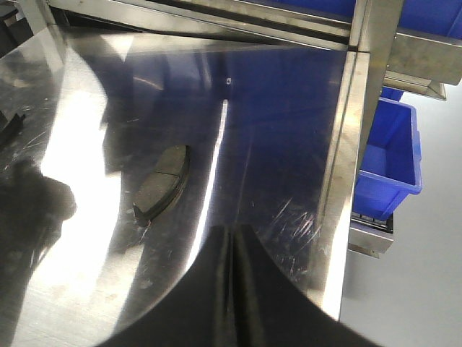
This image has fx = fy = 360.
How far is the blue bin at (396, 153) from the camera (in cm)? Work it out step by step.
Real size ≈ 37.9 cm
Endpoints: (379, 219), (410, 106)
Size in pixels = √((410 - 379)² + (219 - 106)²) = 117 px
Depth = focal length × real size / size in pixels = 360 × 37.9 / 117 = 116.6 cm
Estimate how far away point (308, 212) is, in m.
0.368
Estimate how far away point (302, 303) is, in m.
0.073
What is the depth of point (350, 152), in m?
0.426
